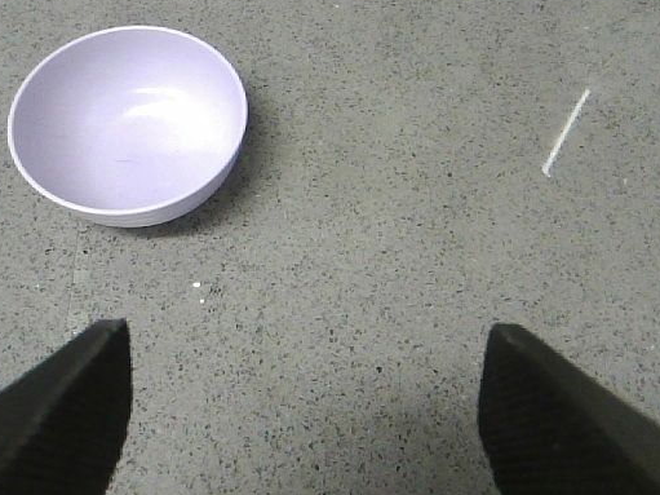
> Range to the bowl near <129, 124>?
40.8 centimeters
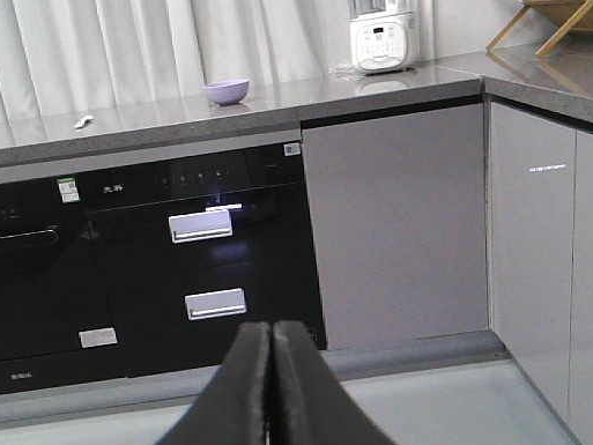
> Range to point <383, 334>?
167.1 centimeters
